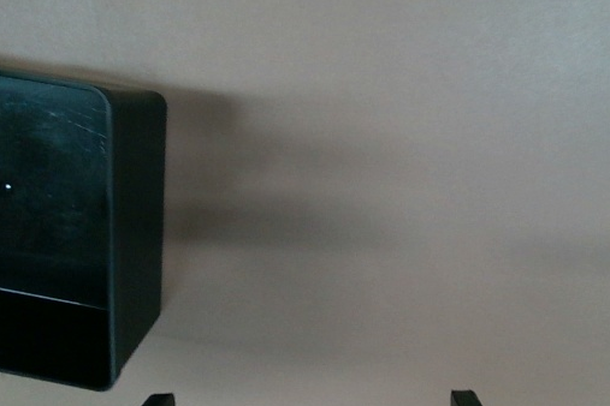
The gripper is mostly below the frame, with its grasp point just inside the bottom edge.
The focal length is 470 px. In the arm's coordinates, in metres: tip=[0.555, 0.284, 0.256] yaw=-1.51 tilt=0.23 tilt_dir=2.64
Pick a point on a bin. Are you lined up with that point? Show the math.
Bin: pixel (125, 240)
Where the gripper would land: (366, 205)
Error right in the picture ≈ -0.176 m
Error up in the picture ≈ -0.005 m
Picture right, in the arm's axes = (cos(yaw), sin(yaw)) = (cos(-1.51), sin(-1.51)) = (0.061, -0.998)
Picture up, in the arm's axes = (-sin(yaw), cos(yaw)) = (0.998, 0.061)
Move = error right × picture right + error up × picture up = -0.176 × (0.061, -0.998) + (-0.005) × (0.998, 0.061) = (-0.016, 0.175) m
Target = tip + move = (0.555, 0.284) + (-0.016, 0.175) = (0.539, 0.459) m
Distance to move = √((-0.016)² + 0.175²) = 0.176 m
Lined up (within 0.02 m)? 0.176 ≥ 0.02, so no
